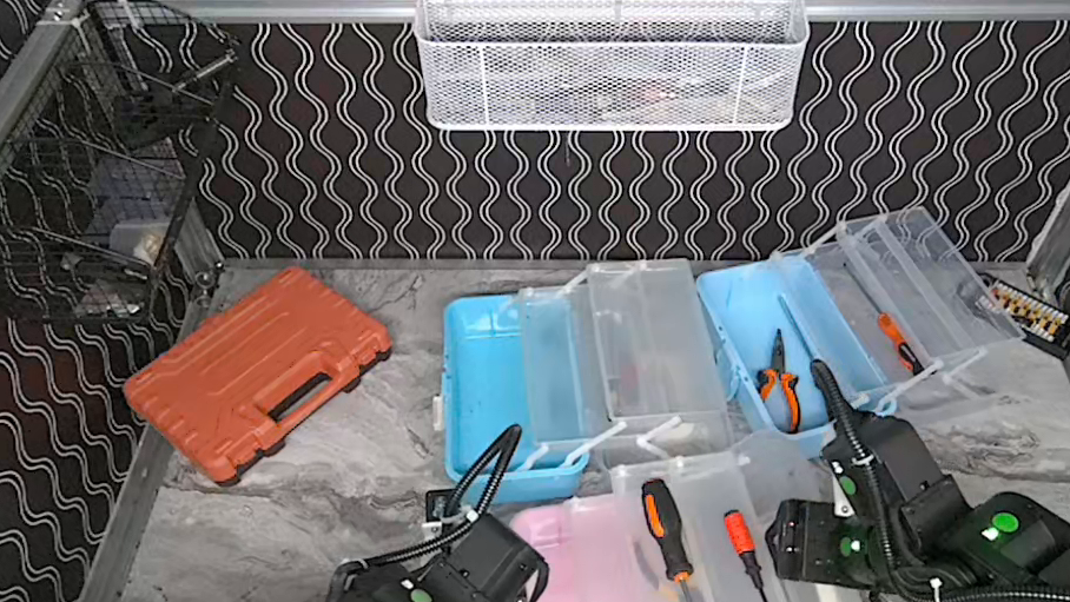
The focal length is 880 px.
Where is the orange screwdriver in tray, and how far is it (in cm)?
(885, 323), 103.5 cm
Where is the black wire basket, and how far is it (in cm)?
(93, 170), 96.8 cm
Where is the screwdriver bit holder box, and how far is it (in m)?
(1044, 322), 1.136 m
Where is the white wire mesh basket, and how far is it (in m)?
(573, 44), 0.608 m
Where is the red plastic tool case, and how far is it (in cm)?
(230, 392), 102.8 cm
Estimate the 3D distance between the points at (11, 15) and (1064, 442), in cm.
122.6
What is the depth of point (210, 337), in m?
1.077
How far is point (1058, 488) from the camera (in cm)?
101.2
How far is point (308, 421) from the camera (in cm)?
104.9
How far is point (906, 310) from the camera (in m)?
1.032
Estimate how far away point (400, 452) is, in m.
1.041
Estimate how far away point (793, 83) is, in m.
0.919
